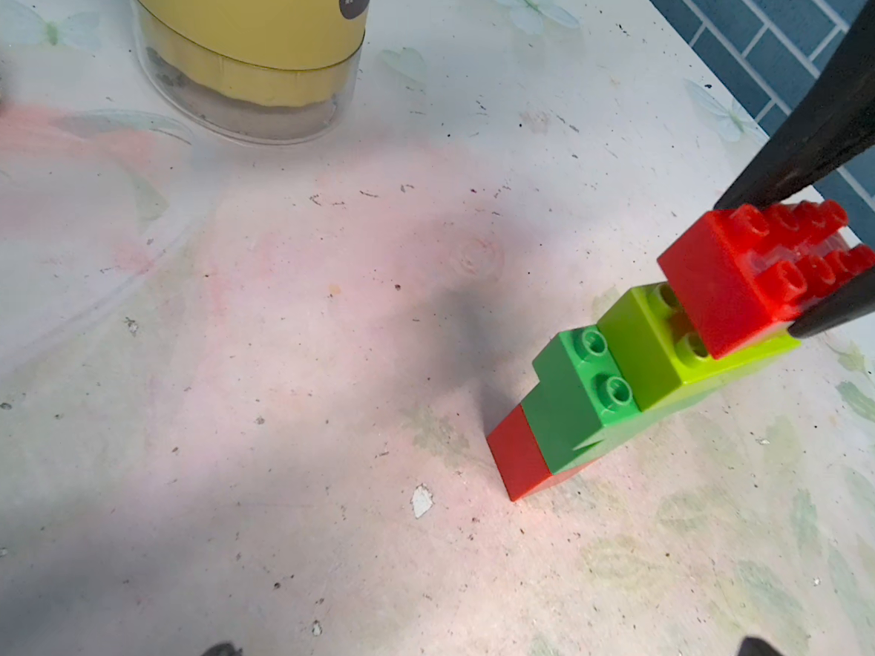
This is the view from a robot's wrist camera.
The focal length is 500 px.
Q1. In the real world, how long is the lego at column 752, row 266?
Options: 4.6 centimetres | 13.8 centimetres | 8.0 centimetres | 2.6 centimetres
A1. 4.6 centimetres

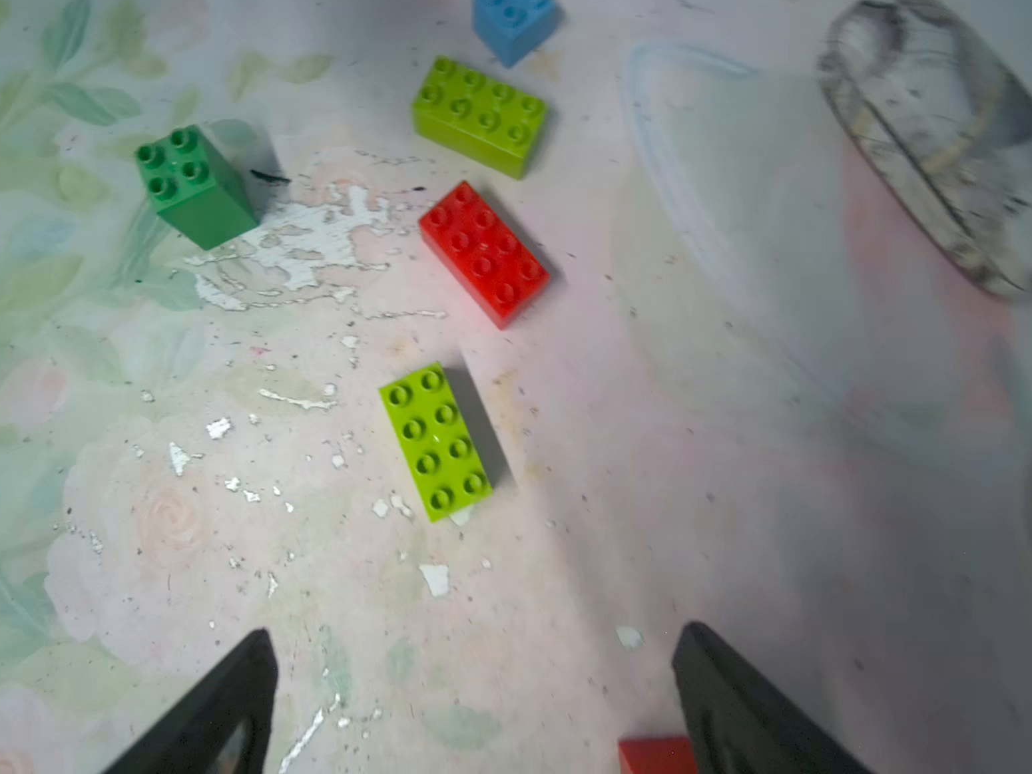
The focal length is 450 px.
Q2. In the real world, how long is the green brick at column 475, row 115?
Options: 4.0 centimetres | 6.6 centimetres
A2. 6.6 centimetres

